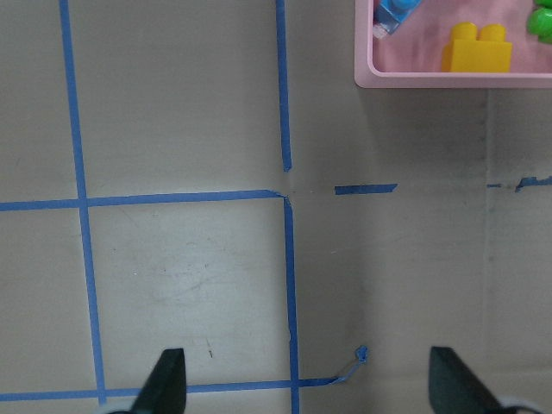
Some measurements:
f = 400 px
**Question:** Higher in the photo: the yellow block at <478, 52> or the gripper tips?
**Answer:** the yellow block at <478, 52>

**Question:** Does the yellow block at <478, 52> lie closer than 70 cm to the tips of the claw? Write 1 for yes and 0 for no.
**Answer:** 1

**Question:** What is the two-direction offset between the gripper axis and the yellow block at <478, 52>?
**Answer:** 19.9 cm to the right, 19.3 cm up

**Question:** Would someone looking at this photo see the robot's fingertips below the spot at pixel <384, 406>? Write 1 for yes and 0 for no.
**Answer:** 0

